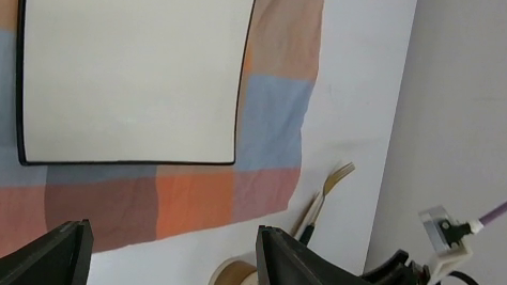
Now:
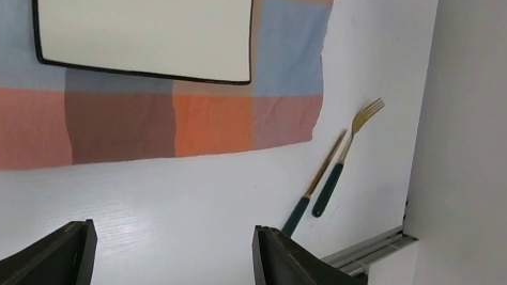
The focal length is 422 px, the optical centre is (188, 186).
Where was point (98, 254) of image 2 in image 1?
out of view
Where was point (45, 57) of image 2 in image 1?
[28, 159]
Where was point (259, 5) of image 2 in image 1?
[245, 85]
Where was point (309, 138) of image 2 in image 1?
[285, 207]
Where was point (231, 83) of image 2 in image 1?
[215, 164]
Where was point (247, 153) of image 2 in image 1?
[225, 226]
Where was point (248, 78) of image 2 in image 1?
[233, 158]
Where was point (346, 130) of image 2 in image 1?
[317, 194]
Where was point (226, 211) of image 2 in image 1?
out of view
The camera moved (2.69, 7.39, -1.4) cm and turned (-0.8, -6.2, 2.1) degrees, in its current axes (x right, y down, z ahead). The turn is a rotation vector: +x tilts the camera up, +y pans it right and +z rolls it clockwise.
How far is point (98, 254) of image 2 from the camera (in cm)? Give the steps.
Match in image 1: out of view, so can't triangulate
Depth by eye ≈ 38.8 cm
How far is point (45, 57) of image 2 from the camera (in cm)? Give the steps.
Match in image 1: (28, 159)
Lens distortion: small
Corrected for the turn = (28, 159) rotated by (0.8, 6.2, -2.1) degrees = (77, 159)
Disparity in y = 159 − 57 = 102 px
Pixels from centre = 159 − 186 = -27 px
Depth = (focal length × move down − pixels from centre × move ahead) ÷ disparity = (422 × 7.39 − (-27) × (-1.4)) ÷ 102 = (3118.58 − 37.8) ÷ 102 = 3080.78 ÷ 102 = 30.2 cm
